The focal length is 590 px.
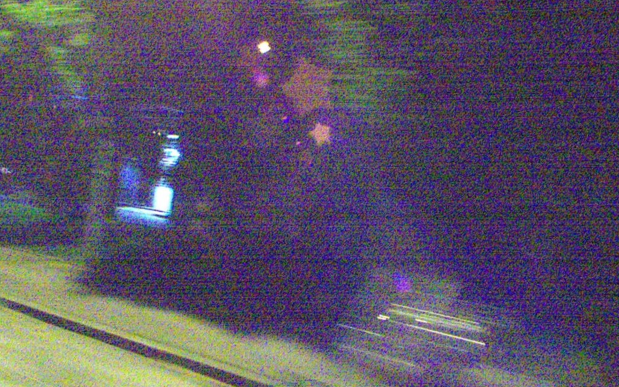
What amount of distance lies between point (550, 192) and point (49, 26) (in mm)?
9348

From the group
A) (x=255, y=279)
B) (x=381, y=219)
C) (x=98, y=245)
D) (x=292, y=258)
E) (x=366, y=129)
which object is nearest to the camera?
(x=366, y=129)

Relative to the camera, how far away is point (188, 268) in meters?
10.4

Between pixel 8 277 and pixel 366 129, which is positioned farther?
pixel 8 277

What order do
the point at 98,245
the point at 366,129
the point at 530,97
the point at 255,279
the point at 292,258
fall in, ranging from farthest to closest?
the point at 292,258, the point at 98,245, the point at 255,279, the point at 366,129, the point at 530,97

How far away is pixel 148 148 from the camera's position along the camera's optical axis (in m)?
9.68

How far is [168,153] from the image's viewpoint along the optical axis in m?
10.8

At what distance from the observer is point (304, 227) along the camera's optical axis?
21.6m

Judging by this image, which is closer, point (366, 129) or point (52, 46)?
point (366, 129)

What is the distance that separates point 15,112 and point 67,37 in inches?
66.1

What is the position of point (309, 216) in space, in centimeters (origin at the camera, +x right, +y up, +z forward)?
(3, -82, 2191)

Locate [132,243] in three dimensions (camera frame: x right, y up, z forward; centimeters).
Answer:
(-365, -100, 1245)

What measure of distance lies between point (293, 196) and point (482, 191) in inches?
564

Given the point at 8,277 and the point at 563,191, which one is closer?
the point at 563,191

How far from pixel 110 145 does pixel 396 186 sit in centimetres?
567

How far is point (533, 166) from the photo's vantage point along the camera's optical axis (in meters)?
6.77

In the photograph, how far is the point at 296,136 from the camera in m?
9.65

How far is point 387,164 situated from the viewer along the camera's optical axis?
742 centimetres

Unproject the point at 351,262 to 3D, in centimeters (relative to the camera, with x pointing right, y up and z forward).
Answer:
(90, -144, 1266)

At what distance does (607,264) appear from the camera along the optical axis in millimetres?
18935

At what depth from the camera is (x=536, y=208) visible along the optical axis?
6934mm

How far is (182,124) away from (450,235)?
15.3 ft

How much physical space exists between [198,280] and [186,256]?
2.18 m
